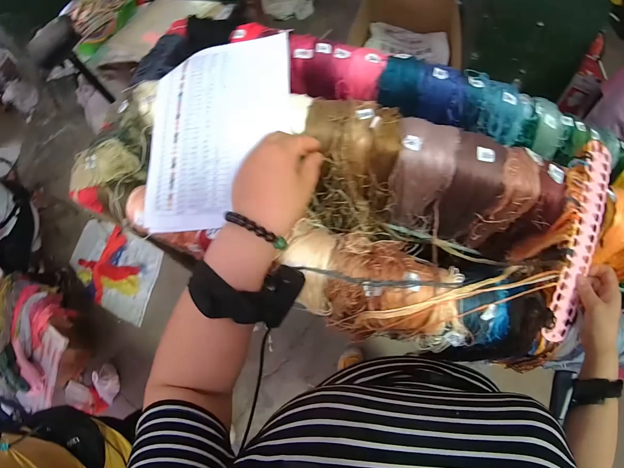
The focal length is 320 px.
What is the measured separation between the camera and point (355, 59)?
51.0 cm

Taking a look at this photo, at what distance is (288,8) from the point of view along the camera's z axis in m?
1.926

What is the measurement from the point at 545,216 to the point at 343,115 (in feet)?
1.065

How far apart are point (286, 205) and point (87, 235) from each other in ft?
6.093

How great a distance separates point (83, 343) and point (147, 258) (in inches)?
25.37

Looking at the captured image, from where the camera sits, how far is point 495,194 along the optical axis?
14.94 inches

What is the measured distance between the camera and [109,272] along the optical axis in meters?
1.544

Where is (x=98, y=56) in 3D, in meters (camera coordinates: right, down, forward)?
(-1.078, -0.862, 1.158)

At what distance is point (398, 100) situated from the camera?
1.723 ft

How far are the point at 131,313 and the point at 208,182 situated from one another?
1.440 m

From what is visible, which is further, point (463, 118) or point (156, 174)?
point (463, 118)

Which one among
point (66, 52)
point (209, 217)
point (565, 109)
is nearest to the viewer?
point (209, 217)

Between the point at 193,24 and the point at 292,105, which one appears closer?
the point at 292,105

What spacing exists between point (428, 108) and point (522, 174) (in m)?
0.233

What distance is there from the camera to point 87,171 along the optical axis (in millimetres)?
421

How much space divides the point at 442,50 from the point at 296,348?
1.637 m

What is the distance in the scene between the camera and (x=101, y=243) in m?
1.596

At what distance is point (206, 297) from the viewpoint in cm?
27.1

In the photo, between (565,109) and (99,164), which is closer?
(99,164)

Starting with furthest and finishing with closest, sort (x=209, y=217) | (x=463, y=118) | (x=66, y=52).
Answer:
(x=66, y=52) > (x=463, y=118) > (x=209, y=217)

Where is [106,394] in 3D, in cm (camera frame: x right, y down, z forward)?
(-107.3, 87.1, 128.5)

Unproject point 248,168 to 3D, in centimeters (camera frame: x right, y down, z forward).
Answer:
(-6.3, -6.5, 31.3)

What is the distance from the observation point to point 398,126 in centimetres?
39.5
